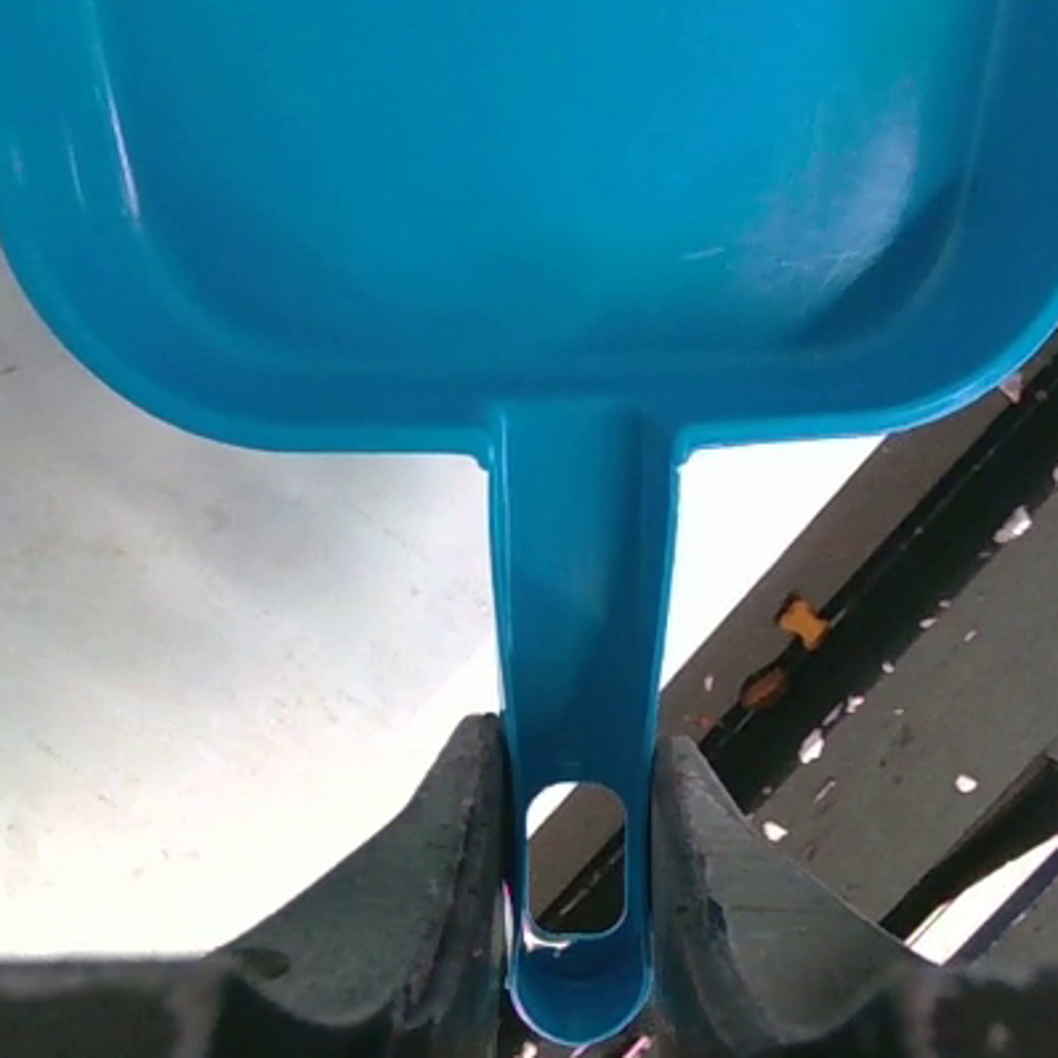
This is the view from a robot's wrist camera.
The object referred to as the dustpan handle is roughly 8 centimeters long.
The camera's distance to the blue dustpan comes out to 13 centimeters.
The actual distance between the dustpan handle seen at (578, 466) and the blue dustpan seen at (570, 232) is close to 3 centimeters.
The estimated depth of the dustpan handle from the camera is 12 centimeters.
